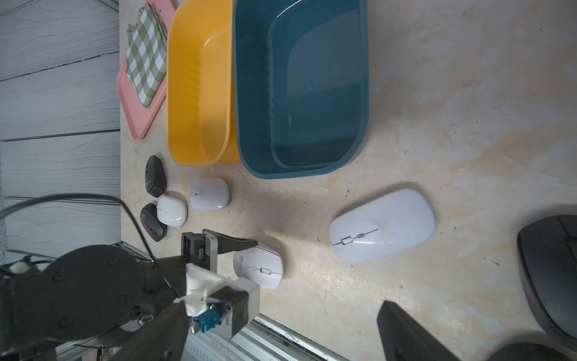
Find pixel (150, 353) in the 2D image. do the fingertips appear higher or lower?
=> Higher.
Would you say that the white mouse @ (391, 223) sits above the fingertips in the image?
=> Yes.
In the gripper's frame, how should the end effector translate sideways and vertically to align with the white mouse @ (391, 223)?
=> 0.111 m right and 0.036 m down.
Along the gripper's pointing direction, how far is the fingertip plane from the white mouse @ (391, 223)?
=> 0.113 m.
